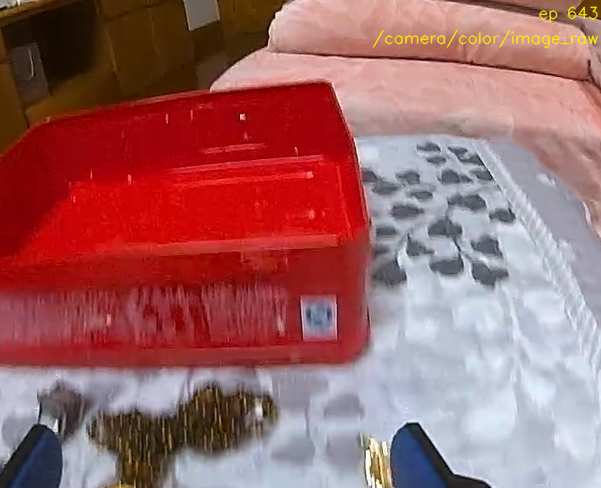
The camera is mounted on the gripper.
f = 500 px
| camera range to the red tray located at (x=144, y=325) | 21.1 cm |
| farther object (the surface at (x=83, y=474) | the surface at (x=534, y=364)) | the surface at (x=534, y=364) |
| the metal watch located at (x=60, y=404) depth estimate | 19.5 cm |
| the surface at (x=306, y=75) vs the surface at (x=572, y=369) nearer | the surface at (x=572, y=369) |
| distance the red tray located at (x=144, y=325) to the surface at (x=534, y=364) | 18.2 cm |
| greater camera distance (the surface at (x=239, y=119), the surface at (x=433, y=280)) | the surface at (x=239, y=119) |
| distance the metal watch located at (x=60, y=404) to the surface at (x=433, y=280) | 20.1 cm |
